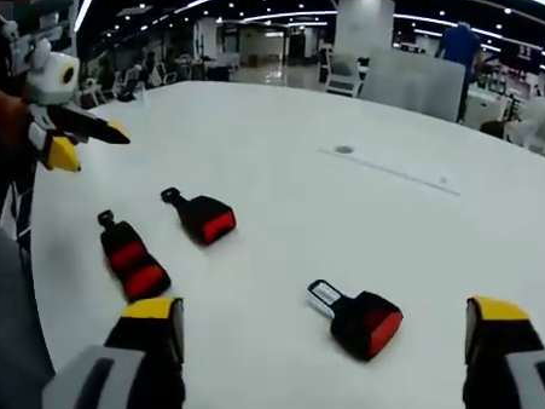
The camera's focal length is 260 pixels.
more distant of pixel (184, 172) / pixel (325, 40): pixel (325, 40)
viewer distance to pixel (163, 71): 460 cm
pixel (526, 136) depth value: 123 cm
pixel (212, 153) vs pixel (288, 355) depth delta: 34 cm
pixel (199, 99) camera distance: 101 cm
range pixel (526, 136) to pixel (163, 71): 602 cm
